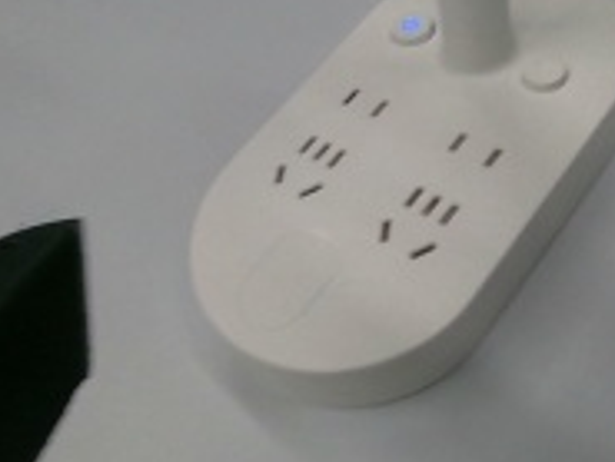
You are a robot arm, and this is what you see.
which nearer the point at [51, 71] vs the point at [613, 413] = point at [613, 413]
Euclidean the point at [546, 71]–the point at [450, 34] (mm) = 33
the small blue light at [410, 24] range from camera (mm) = 257
